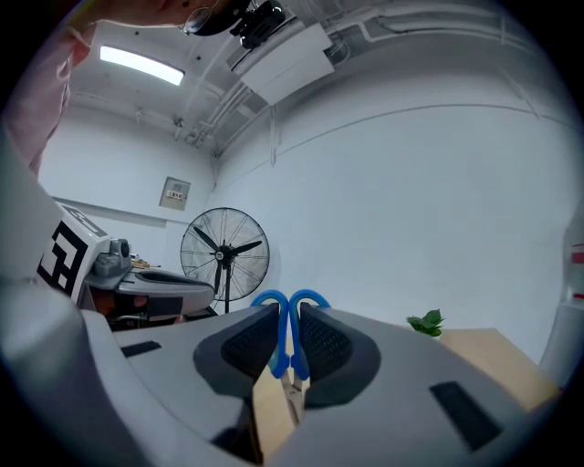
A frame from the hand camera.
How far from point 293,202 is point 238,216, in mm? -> Approx. 441 mm
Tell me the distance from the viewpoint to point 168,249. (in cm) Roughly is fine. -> Approx. 174 cm
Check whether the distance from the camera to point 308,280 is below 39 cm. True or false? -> False
